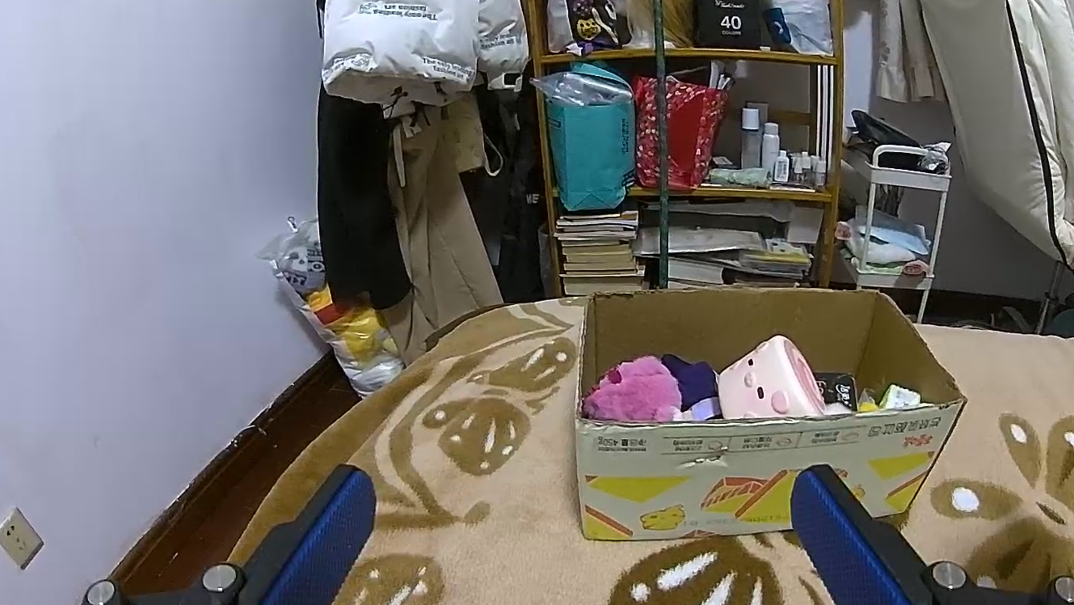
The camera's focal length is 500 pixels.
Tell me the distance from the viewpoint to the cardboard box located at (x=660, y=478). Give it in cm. about 27.4 centimeters
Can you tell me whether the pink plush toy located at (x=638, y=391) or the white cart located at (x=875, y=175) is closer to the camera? the pink plush toy
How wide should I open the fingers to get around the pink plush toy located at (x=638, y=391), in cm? about 4.7 centimeters
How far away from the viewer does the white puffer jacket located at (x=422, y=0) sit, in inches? about 26.7 inches
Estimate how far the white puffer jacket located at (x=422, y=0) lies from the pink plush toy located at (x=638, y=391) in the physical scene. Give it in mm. about 772 millimeters
